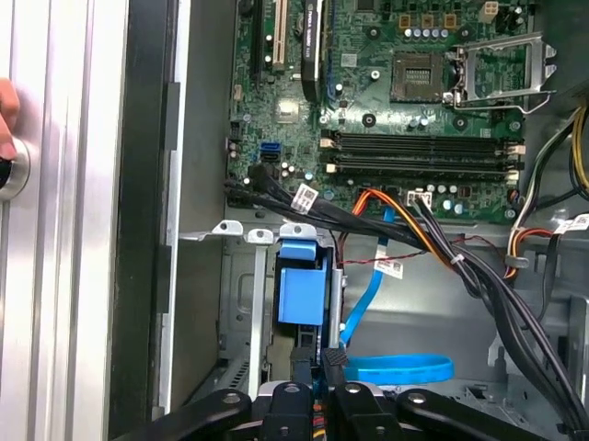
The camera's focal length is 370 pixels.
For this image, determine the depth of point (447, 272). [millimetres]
Looks like 320 mm.
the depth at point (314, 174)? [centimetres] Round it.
Depth: 31 cm.
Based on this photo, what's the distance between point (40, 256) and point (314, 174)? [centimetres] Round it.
Around 28 cm, point to point.
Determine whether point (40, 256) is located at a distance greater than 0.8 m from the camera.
no
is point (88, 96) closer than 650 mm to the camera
yes
